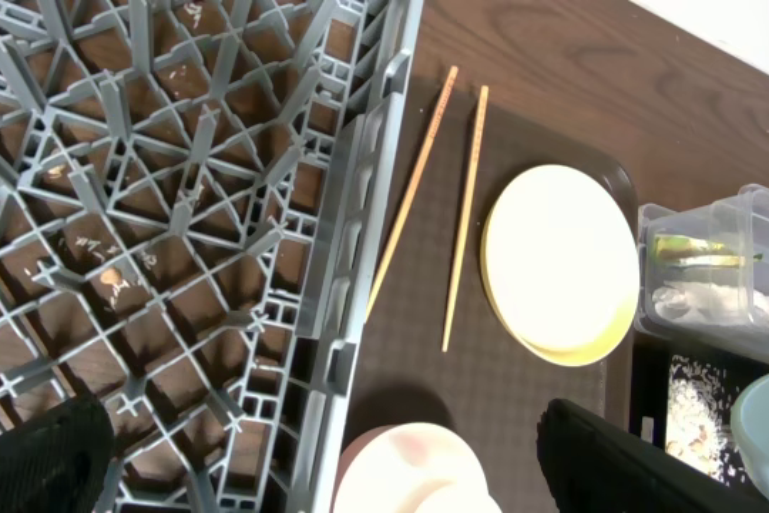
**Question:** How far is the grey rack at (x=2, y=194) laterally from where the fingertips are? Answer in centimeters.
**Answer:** left: 19.9 centimeters

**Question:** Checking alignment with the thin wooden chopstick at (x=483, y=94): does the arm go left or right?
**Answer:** right

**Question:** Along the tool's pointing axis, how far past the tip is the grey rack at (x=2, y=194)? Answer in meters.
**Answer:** 0.201 meters

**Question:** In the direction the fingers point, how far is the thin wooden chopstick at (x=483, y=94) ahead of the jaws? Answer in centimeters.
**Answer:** 37.0 centimeters

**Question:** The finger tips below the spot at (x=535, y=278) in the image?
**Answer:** yes

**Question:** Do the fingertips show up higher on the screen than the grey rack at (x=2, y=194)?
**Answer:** no

